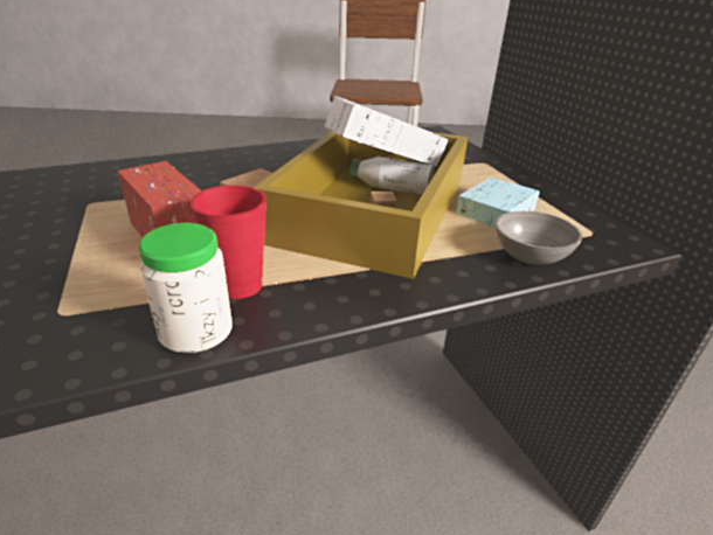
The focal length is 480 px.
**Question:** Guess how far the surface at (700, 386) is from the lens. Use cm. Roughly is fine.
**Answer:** Approx. 142 cm.

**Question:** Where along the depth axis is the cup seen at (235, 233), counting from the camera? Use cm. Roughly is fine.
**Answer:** Approx. 45 cm.

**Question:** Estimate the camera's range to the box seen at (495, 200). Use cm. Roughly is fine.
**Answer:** Approx. 67 cm.

